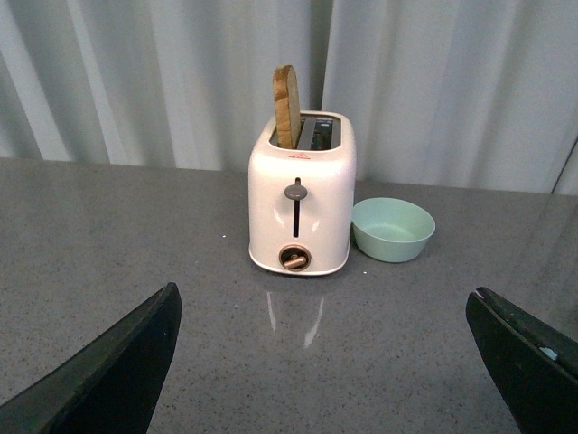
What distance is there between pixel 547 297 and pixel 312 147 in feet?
1.151

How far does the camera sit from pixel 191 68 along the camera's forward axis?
63.3cm

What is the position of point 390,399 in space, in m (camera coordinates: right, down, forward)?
(0.094, 0.163, 0.330)

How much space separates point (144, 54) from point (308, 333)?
0.570m

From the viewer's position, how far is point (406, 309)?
0.427 meters

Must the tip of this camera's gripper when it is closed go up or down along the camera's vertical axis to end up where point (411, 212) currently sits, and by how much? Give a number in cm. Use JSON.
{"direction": "up", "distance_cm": 3.7}

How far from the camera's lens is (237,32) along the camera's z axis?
0.617 meters

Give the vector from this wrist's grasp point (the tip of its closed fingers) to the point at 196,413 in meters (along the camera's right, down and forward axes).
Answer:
(-0.090, 0.147, 0.213)

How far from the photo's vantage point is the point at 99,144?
75.6cm

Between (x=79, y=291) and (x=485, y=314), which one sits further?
(x=79, y=291)

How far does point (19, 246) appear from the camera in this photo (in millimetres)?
524

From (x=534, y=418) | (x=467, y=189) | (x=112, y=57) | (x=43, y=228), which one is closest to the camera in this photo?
(x=534, y=418)

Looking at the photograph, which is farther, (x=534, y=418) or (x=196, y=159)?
(x=196, y=159)

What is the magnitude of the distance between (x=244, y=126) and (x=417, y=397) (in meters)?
0.549

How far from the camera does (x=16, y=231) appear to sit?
55.9cm

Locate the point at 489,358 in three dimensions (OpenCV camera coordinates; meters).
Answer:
(0.051, 0.034, 0.090)

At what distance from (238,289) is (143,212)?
0.261m

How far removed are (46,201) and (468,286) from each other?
2.304ft

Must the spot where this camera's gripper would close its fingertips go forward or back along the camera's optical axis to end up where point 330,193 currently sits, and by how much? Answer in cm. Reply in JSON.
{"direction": "forward", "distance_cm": 28.9}

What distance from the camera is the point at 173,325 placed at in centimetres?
9.6

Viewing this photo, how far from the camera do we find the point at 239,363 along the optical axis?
0.360 meters

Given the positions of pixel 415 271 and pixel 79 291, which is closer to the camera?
pixel 79 291

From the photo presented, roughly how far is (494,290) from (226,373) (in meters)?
0.347

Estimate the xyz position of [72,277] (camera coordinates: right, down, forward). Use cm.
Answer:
(-28.2, 7.2, 46.7)

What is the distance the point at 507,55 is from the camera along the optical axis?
0.578 m

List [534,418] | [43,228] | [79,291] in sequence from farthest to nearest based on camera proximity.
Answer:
[43,228]
[79,291]
[534,418]

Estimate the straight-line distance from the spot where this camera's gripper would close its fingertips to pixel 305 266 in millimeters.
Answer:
337
